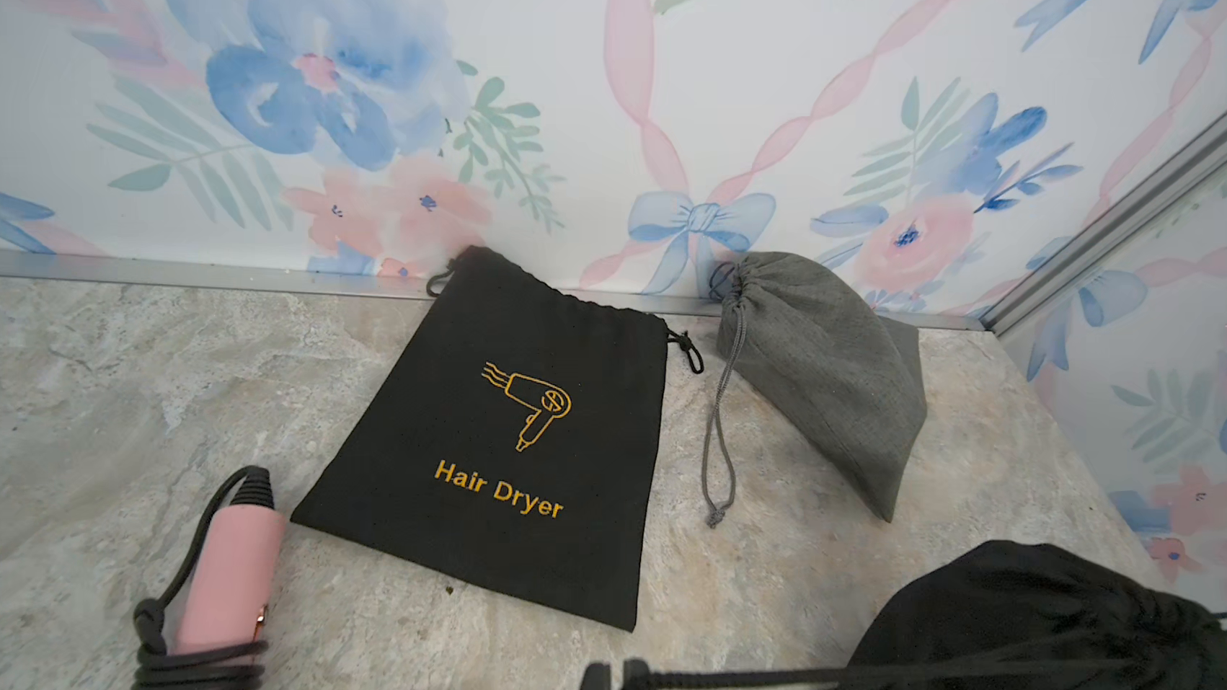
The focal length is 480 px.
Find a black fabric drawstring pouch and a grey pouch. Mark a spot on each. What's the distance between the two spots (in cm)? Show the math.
Black fabric drawstring pouch: pixel (488, 475), depth: about 33.3 cm
Grey pouch: pixel (829, 360), depth: about 37.9 cm
Difference across the image: about 26.7 cm
Depth difference = 37.9 - 33.3 = 4.6 cm
Distance = sqrt(difference across the image^2 + depth difference^2) = sqrt(26.7^2 + 4.6^2) = 27.1 cm
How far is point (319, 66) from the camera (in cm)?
29.7
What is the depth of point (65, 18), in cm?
25.7
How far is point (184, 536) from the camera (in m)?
0.271
